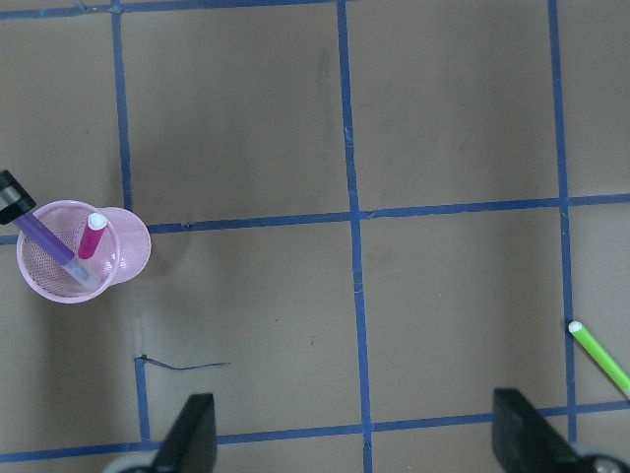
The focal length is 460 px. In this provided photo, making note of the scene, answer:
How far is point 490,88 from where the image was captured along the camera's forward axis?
1.678ft

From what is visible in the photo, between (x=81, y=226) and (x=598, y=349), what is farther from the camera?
(x=598, y=349)

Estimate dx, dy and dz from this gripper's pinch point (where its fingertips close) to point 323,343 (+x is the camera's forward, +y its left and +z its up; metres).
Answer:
(0.353, 0.005, -0.062)

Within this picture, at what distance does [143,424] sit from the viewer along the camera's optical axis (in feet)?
1.665

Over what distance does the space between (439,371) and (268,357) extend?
0.638ft

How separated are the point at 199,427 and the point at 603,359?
0.532m

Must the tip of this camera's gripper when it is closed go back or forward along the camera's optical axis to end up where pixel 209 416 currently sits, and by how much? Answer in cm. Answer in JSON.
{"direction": "back", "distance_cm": 2.0}

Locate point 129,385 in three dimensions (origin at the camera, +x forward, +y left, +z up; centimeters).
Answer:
(50.6, 20.7, -16.5)

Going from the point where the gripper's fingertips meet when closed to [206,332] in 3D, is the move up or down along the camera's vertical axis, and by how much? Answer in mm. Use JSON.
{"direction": "down", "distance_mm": 49}

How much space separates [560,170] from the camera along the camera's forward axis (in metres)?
0.518

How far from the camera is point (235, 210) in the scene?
50.4 cm

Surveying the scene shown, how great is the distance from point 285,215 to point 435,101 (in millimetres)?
209

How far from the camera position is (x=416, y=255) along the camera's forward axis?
20.24 inches

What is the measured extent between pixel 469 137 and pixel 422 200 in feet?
0.287

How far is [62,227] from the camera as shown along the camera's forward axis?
1.476ft

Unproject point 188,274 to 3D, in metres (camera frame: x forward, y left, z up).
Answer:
(0.504, 0.141, -0.042)

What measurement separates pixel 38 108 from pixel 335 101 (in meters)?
0.320

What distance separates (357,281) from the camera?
512 mm

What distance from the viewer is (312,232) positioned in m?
0.508

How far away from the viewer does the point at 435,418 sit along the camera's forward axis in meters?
0.521

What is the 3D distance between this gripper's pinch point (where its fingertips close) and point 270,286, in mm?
354

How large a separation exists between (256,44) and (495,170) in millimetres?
299

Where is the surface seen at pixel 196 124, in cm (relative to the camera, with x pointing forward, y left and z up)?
(49.9, 13.1, 12.2)
